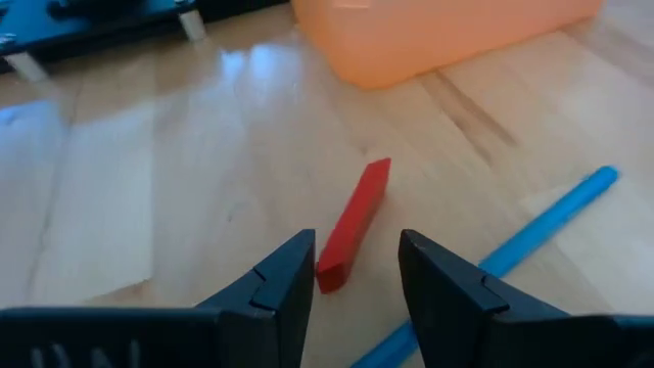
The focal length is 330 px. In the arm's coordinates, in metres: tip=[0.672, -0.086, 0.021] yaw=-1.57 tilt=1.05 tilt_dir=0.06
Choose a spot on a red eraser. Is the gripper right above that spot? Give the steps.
Red eraser: pixel (355, 221)
Going straight down, the gripper lands at: (361, 257)
Gap right in the image ≈ -0.001 m
Gap up in the image ≈ 0.011 m
Image right, in the arm's axes = (cos(yaw), sin(yaw)) = (cos(-1.57), sin(-1.57)) = (0.001, -1.000)
Image up, in the arm's axes = (-sin(yaw), cos(yaw)) = (1.000, 0.001)
Move = gap right * image right + gap up * image up = -0.001 * (0.001, -1.000) + 0.011 * (1.000, 0.001) = (0.011, 0.001) m
Target = tip + move = (0.672, -0.086) + (0.011, 0.001) = (0.683, -0.085) m
Distance to move = sqrt(0.011^2 + 0.001^2) = 0.011 m
Lined up (within 0.02 m)? 0.011 < 0.02, so yes
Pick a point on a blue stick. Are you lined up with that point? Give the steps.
Blue stick: pixel (546, 221)
Going straight down, the gripper lands at: (361, 257)
Gap right in the image ≈ 0.068 m
Gap up in the image ≈ 0.012 m
Image right, in the arm's axes = (cos(yaw), sin(yaw)) = (cos(-1.57), sin(-1.57)) = (0.001, -1.000)
Image up, in the arm's axes = (-sin(yaw), cos(yaw)) = (1.000, 0.001)
Move = gap right * image right + gap up * image up = 0.068 * (0.001, -1.000) + 0.012 * (1.000, 0.001) = (0.012, -0.068) m
Target = tip + move = (0.672, -0.086) + (0.012, -0.068) = (0.684, -0.154) m
Distance to move = sqrt(0.012^2 + (-0.068)^2) = 0.069 m
Lined up (within 0.02 m)? 0.069 >= 0.02, so no
